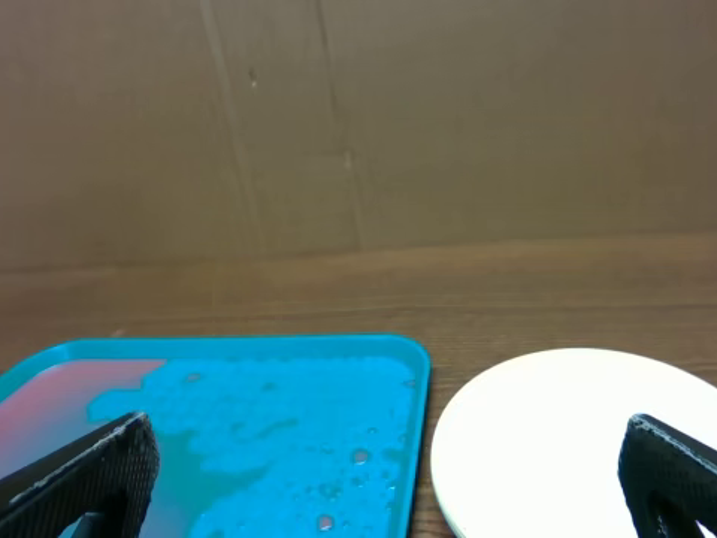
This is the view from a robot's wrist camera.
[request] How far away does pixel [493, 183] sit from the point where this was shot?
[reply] approximately 57.8 centimetres
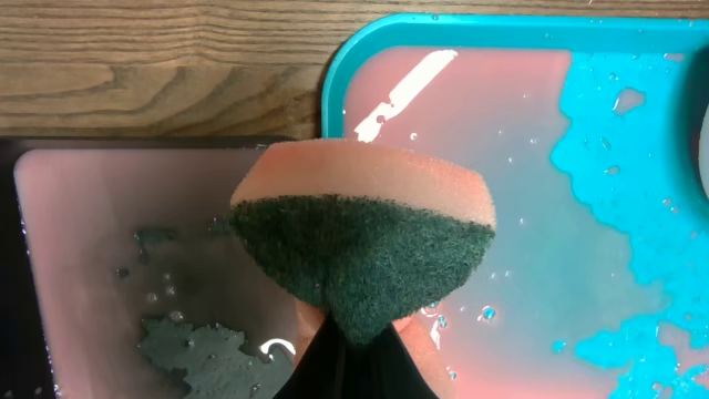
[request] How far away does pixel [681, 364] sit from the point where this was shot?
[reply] approximately 27.4 centimetres
